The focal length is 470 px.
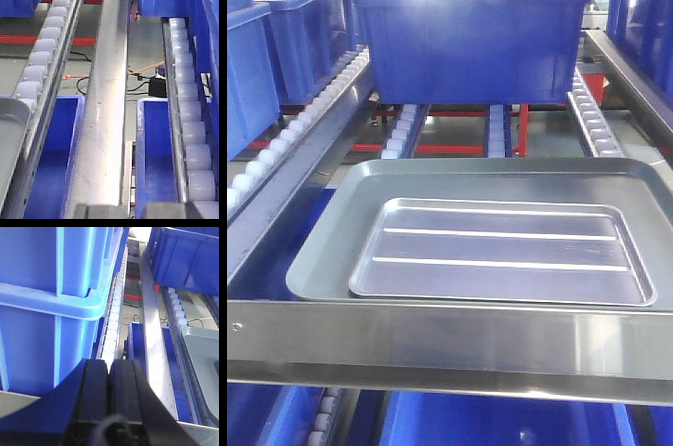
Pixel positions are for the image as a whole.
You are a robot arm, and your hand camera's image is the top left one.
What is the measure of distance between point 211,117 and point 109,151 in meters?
0.141

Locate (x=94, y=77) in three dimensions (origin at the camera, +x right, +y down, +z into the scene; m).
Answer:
(-0.016, -0.034, 0.489)

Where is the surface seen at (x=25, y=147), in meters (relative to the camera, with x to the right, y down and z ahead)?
(-0.078, 0.035, 0.438)

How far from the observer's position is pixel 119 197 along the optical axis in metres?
0.348

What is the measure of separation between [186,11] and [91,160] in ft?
1.182

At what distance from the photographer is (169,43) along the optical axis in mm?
633

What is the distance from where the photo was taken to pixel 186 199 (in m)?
0.405

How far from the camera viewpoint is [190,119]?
0.483 m

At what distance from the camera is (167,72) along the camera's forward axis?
0.591 m

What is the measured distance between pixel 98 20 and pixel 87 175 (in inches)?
11.70

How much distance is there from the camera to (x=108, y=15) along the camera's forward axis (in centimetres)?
61.2

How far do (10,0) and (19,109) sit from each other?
0.831ft

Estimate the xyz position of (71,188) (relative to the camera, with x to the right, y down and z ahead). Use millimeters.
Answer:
(-28, 59, 351)

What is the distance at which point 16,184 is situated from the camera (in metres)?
0.396

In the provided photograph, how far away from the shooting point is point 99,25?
0.590m

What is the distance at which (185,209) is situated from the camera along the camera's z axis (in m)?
0.107
